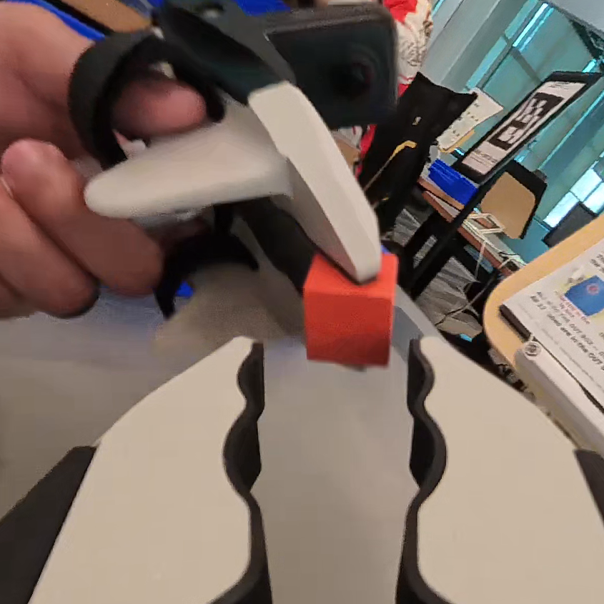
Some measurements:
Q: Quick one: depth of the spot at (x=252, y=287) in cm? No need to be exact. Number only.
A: 19
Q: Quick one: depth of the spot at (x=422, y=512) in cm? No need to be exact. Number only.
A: 8
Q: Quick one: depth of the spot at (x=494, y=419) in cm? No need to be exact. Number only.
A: 10
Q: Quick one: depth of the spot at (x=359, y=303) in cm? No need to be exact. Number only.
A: 13
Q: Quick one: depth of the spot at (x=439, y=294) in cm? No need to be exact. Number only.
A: 422
